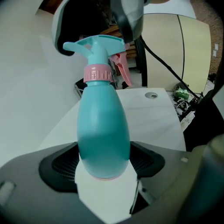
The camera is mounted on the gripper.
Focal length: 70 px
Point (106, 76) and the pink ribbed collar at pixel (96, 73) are 12 millimetres apart.
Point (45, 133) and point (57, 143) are 861 millimetres apart.
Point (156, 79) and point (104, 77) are 1657 millimetres apart.
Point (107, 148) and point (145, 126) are 189 millimetres apart.
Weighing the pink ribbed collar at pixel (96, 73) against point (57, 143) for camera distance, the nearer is the pink ribbed collar at pixel (96, 73).
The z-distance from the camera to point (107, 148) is 60 millimetres.
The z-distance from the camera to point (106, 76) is 67 millimetres.
